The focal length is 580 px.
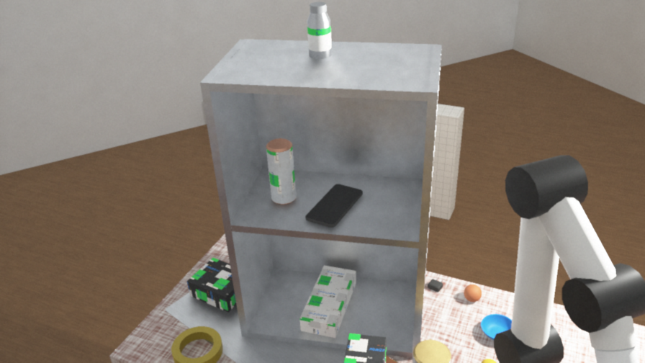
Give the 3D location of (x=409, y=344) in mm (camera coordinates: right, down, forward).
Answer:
(194, 361, 1294)

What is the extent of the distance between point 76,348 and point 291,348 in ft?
4.934

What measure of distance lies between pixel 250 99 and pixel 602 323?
787mm

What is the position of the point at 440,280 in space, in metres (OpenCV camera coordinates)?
(0.300, 0.252, 1.488)

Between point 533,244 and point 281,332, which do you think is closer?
point 533,244

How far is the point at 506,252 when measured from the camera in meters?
2.840

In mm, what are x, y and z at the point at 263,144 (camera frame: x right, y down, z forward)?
(-133, -84, 1327)

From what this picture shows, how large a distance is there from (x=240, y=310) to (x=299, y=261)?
0.241m

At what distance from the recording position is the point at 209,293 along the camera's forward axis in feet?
4.672

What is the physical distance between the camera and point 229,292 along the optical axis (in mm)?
1407

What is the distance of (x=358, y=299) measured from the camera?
1418 mm

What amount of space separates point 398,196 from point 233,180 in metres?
0.348

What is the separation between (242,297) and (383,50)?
0.609 metres

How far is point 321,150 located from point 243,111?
0.203m

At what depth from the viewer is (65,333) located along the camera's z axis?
2512mm

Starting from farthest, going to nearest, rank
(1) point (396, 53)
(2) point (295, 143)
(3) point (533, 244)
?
(2) point (295, 143)
(1) point (396, 53)
(3) point (533, 244)

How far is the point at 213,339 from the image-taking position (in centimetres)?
131.9

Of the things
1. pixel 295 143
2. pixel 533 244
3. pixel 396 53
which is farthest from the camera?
pixel 295 143

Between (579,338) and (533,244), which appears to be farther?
(579,338)

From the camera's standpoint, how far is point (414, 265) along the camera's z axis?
4.691 ft

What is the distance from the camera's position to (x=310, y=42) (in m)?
1.080

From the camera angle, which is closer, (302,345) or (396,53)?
(396,53)

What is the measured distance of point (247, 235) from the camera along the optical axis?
4.249ft
